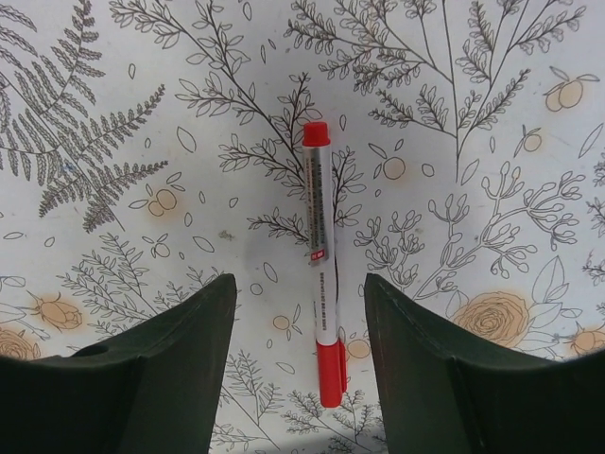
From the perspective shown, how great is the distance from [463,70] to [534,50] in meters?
0.025

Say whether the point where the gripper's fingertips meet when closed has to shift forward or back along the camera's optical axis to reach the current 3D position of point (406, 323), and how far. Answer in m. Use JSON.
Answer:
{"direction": "back", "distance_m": 0.057}

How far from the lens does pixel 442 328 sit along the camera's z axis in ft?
0.293

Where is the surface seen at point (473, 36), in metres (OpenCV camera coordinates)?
(0.059, -0.068, 0.128)

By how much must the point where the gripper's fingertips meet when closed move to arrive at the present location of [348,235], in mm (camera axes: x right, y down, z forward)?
(21, -17, 11)

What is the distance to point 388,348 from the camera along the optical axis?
0.348ft

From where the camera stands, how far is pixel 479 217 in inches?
6.18

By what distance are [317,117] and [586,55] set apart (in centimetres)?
9.8

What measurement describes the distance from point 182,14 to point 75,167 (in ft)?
0.238

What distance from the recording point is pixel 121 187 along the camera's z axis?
5.91 inches

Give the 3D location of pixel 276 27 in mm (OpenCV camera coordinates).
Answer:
(-9, -69, 126)

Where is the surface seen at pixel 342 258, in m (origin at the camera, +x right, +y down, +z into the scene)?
(0.018, 0.012, 0.165)

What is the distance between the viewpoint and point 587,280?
6.75 inches

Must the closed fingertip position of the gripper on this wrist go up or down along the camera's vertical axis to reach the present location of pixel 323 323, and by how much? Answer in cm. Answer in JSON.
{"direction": "down", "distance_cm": 2.2}

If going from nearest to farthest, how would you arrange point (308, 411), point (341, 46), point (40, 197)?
point (341, 46) < point (40, 197) < point (308, 411)

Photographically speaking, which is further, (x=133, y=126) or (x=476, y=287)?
(x=476, y=287)

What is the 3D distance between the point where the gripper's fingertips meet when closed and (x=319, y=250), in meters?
0.014

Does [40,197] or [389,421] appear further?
[40,197]

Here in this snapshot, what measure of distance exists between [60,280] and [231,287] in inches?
3.50

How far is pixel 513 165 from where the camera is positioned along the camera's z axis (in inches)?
5.81

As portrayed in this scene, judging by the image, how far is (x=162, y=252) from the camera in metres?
0.163

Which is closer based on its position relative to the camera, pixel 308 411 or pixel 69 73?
pixel 69 73

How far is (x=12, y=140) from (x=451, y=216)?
0.583 feet

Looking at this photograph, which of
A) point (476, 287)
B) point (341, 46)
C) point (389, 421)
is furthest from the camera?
point (476, 287)

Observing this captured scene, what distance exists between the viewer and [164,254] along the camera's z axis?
0.163m

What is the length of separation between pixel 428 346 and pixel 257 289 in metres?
0.105

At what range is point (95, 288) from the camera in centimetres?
17.0
